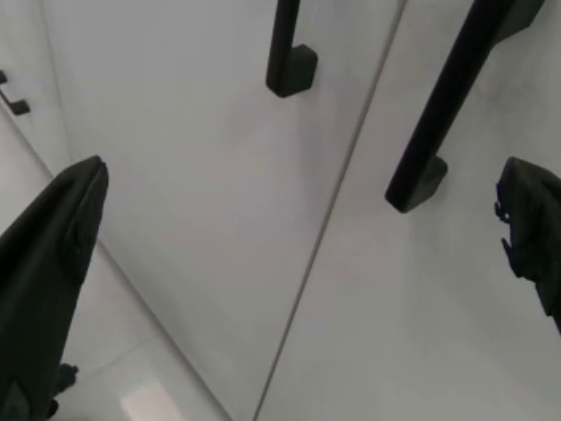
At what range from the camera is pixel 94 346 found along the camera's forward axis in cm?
73.6

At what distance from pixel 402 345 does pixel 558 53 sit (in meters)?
0.165

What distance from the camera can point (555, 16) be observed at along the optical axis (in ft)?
0.453

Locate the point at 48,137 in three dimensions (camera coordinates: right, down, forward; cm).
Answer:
(-34.1, -10.6, 75.0)

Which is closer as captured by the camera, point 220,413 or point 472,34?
point 472,34

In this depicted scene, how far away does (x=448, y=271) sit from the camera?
214mm

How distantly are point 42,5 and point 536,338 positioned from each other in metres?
0.544

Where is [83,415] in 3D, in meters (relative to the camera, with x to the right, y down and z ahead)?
(-0.258, 0.267, 0.683)

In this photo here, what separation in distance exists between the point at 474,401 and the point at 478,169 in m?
0.115

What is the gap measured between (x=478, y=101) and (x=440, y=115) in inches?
1.13

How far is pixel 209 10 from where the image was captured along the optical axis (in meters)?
0.278

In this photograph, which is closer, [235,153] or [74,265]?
[74,265]

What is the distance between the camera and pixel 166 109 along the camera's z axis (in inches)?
15.09

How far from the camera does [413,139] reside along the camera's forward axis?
0.535ft

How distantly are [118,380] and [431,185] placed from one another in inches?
25.06

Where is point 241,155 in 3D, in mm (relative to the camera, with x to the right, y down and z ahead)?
(-25, -34, 320)

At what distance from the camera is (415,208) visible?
0.649ft

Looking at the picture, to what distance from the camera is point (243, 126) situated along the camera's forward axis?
0.992ft

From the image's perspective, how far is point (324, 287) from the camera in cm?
30.5

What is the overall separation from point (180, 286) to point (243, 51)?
0.332 metres

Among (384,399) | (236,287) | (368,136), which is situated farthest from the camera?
(236,287)

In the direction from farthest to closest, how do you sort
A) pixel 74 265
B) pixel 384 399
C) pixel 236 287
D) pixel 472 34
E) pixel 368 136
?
1. pixel 236 287
2. pixel 384 399
3. pixel 368 136
4. pixel 472 34
5. pixel 74 265
